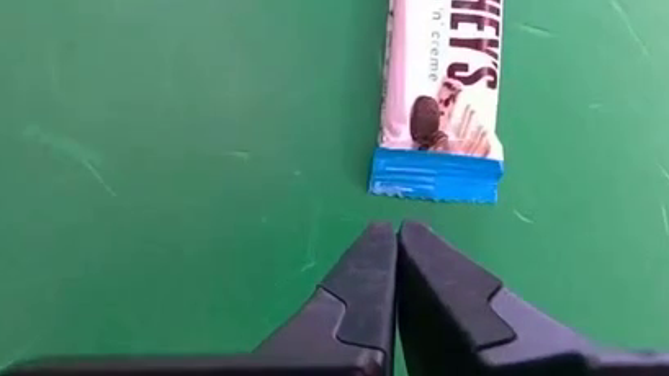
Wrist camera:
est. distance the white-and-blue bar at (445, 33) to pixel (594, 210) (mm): 63
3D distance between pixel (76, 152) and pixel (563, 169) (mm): 124
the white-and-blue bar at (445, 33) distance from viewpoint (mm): 127
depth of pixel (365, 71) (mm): 137
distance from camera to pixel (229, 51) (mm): 133
